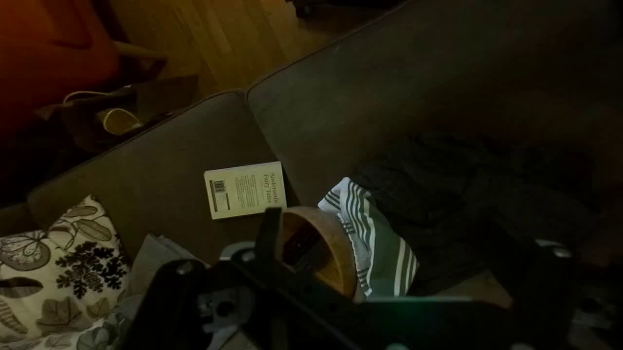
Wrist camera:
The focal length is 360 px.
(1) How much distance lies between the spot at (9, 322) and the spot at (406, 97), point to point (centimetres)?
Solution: 109.9 cm or so.
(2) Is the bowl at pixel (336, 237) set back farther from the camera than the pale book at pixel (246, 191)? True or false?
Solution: false
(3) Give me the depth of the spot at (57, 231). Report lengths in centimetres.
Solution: The depth is 97.5 cm.
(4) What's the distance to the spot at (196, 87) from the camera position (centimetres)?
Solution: The camera is 163.6 cm from the spot at (196, 87).
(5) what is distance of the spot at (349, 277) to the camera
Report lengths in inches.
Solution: Around 30.2 in.
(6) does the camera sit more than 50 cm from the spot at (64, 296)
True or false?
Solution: true
